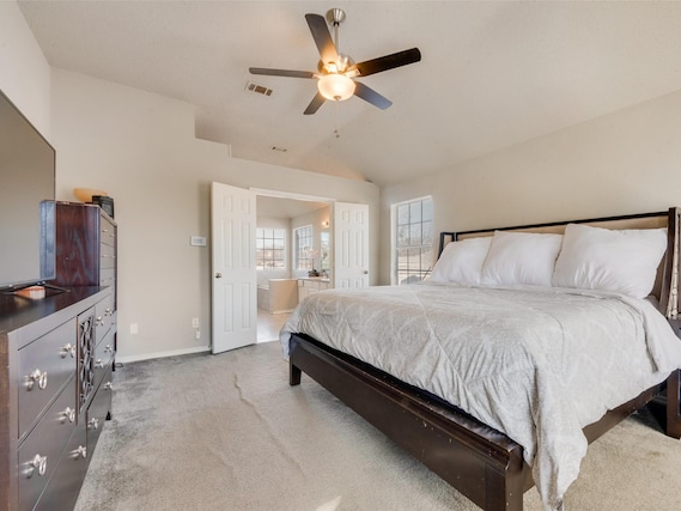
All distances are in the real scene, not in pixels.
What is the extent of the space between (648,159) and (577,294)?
1506mm

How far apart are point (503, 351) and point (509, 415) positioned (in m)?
0.22

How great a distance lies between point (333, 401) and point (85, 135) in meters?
3.66

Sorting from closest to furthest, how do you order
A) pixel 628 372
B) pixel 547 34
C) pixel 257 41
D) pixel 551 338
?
1. pixel 551 338
2. pixel 628 372
3. pixel 547 34
4. pixel 257 41

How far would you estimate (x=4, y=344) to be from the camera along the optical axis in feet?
2.40

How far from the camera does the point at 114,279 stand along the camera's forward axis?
3.02 meters

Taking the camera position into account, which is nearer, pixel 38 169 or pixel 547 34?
pixel 38 169

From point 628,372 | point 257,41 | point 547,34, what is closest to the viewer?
point 628,372

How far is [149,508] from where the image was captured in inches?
56.0

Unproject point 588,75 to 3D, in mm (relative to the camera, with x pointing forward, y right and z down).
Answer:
(2490, 2091, -1510)

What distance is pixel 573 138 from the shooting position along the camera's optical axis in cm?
294

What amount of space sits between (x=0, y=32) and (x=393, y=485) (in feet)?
12.2

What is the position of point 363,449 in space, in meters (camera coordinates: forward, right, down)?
(1.79, 0.14, 1.12)

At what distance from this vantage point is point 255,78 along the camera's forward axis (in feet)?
10.9

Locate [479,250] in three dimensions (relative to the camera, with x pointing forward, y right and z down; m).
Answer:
(3.26, 1.51, -0.05)

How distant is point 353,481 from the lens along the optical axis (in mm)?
1530

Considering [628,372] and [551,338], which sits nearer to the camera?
[551,338]

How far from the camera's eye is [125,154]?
353 cm

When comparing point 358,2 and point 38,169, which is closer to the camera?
point 38,169

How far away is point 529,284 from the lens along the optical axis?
8.69 feet

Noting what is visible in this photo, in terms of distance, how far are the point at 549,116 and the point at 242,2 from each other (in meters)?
2.97

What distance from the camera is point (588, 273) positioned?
2219 mm

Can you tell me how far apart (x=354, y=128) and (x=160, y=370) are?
3673mm
